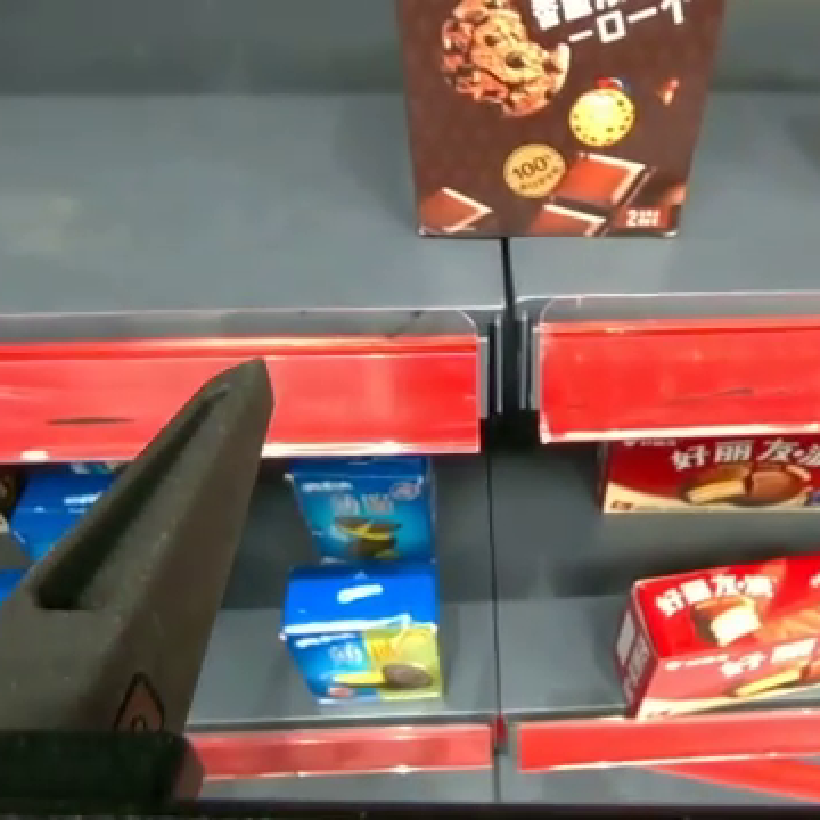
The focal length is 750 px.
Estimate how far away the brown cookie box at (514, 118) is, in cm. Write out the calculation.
True size: about 8.4 cm
Edges: (408, 118), (702, 118)
Size in pixels = 702 - 408 = 294 px
Distance = focal length * true size / size in pixels = 750 * 8.4 / 294 = 21.4 cm
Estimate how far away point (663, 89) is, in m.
0.207
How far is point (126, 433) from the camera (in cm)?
23.8
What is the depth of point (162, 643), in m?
0.082
